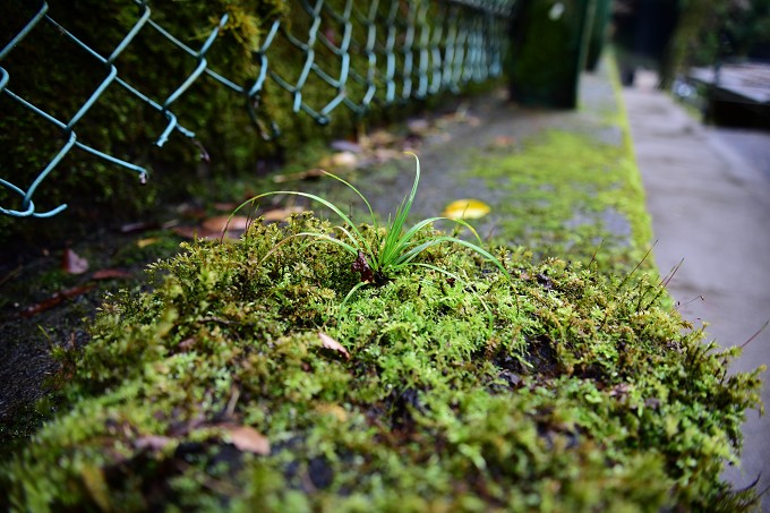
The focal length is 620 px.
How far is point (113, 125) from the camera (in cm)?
40.5
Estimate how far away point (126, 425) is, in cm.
23.3
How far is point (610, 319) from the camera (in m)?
0.30
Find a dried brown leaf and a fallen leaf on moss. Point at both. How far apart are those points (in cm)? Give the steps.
Dried brown leaf: at (298, 176), depth ≈ 50.6 cm
Fallen leaf on moss: at (56, 300), depth ≈ 36.1 cm
Offset across the image ≈ 15.3 cm
Depth offset = 50.6 - 36.1 = 14.5 cm
Distance = √(offset across the image² + depth offset²) = √(15.3² + 14.5²) = 21.1 cm
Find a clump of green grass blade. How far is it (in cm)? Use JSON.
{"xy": [393, 238], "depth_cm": 31.6}
